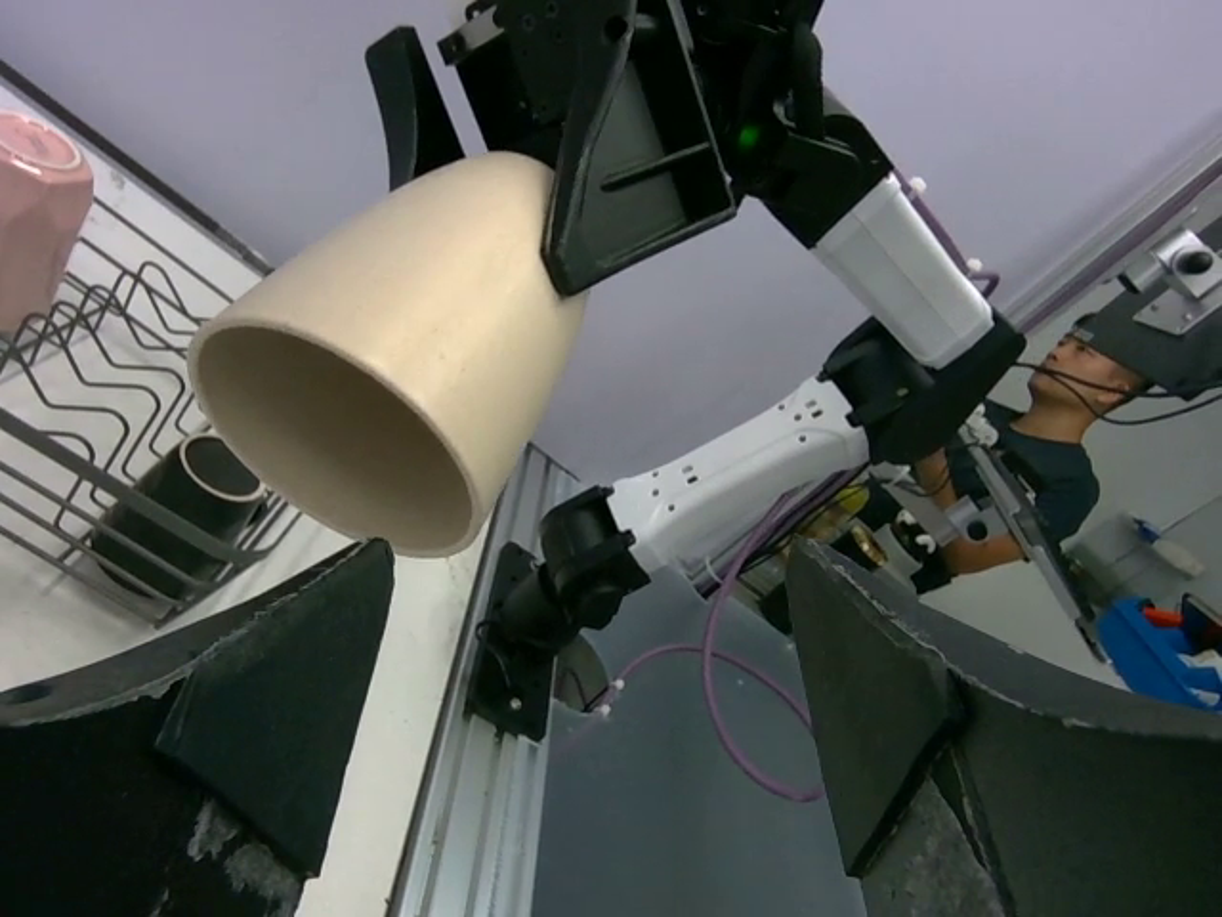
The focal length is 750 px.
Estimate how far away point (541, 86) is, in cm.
25.1
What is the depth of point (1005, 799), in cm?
6.9
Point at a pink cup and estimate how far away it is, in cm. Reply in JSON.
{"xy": [35, 199], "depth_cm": 41.3}
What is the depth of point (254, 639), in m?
0.09
